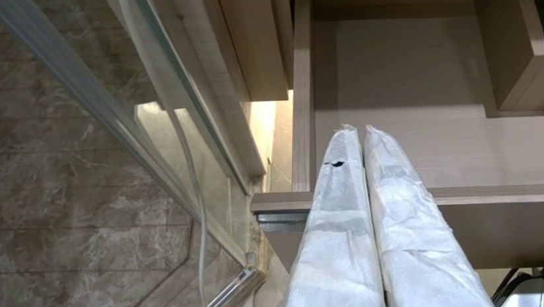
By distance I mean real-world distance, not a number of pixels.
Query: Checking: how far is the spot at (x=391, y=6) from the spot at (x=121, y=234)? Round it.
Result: 22 in
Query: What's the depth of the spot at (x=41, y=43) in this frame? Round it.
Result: 9 in
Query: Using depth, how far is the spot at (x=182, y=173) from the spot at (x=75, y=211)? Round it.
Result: 18 in
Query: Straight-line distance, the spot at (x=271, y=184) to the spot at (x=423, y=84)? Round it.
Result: 13 in
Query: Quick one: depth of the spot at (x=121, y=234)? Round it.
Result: 29 in
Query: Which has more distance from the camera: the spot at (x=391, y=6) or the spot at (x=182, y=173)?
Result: the spot at (x=391, y=6)
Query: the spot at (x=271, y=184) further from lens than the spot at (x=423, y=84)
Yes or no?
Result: yes
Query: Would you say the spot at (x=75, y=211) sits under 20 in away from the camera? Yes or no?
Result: no
